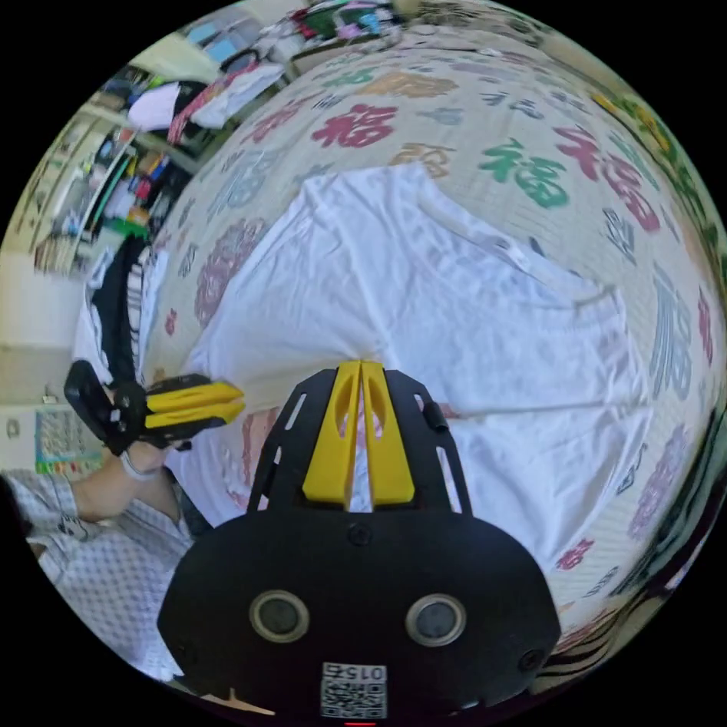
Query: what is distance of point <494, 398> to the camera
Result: Approx. 0.143 m
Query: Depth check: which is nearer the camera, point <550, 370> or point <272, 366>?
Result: Point <550, 370>
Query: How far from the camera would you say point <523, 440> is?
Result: Approx. 0.133 m
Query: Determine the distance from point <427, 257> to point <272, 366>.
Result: Approx. 0.176 m
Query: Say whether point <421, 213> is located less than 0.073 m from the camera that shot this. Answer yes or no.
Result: No
